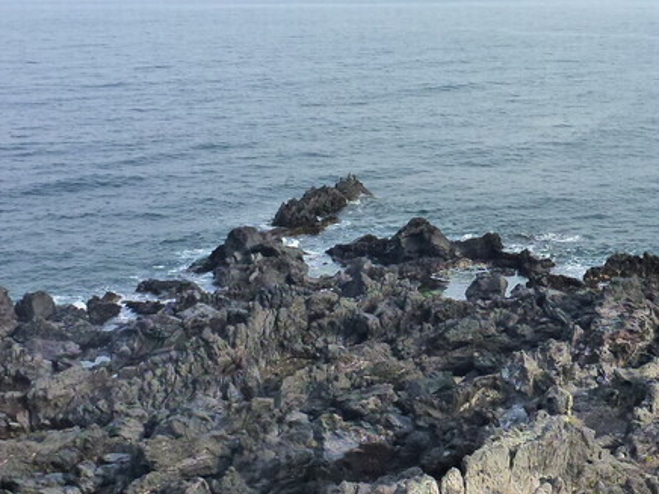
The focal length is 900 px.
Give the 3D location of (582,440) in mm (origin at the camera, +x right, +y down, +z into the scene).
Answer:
(7731, 5909, 26409)

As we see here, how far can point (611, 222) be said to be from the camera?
61.5 m

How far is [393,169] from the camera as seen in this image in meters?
77.6

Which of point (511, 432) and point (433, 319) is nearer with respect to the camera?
point (511, 432)

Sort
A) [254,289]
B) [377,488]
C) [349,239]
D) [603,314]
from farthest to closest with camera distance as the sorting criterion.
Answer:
[349,239]
[254,289]
[603,314]
[377,488]

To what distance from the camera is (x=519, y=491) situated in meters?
24.1

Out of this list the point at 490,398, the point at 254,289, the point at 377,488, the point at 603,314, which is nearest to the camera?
the point at 377,488

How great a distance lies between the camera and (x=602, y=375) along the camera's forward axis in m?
34.3

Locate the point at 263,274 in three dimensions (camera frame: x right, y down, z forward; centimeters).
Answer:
(-350, 155, 4948)

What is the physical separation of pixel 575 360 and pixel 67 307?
26.8 m

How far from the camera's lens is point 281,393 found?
36.5 metres

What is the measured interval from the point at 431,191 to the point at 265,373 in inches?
1371

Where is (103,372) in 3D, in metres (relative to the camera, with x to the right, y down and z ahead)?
(-9.70, 5.50, 39.64)

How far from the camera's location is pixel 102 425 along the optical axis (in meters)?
35.8

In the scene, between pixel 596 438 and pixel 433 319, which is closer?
pixel 596 438

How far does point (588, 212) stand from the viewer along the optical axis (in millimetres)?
64026

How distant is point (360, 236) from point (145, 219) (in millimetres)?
16858

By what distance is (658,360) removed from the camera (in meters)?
35.7

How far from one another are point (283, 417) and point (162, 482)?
19.2 feet

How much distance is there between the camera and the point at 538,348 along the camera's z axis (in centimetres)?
3656

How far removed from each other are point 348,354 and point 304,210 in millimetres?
25190

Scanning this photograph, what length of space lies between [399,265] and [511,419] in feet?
73.6
